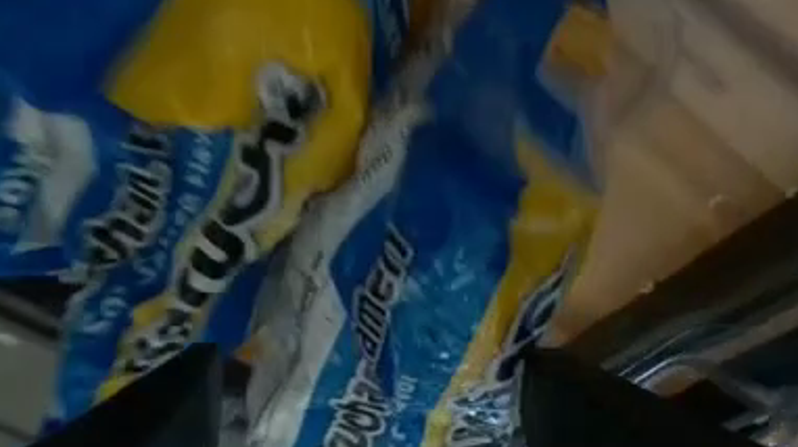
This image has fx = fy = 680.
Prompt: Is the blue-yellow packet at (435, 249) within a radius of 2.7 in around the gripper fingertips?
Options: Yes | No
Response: Yes

